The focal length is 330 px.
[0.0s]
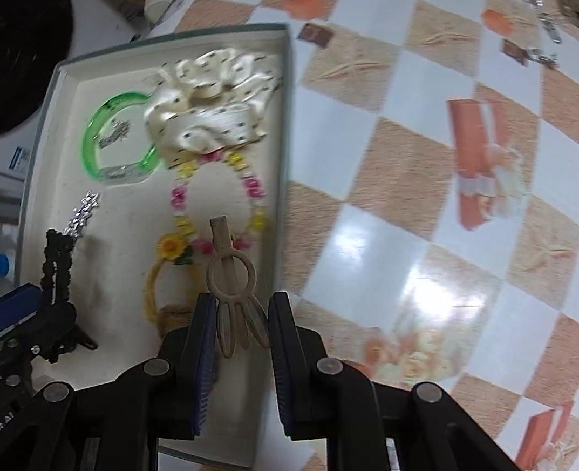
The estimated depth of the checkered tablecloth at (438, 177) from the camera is 20.6 centimeters.
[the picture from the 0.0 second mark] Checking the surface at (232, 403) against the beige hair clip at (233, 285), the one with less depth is the beige hair clip at (233, 285).
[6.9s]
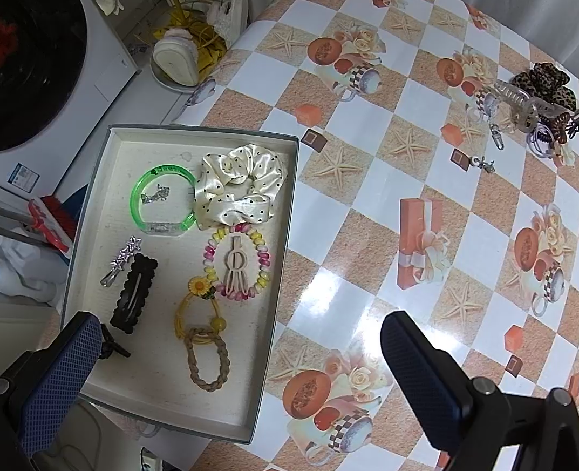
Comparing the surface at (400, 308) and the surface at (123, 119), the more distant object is the surface at (123, 119).
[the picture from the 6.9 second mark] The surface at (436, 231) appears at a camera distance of 33.1 centimeters.
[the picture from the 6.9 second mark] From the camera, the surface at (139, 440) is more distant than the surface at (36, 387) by 21.9 centimeters.
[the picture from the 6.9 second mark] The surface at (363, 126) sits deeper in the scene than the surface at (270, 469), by 7.8 centimeters.
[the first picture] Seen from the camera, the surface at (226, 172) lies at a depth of 21.5 centimeters.
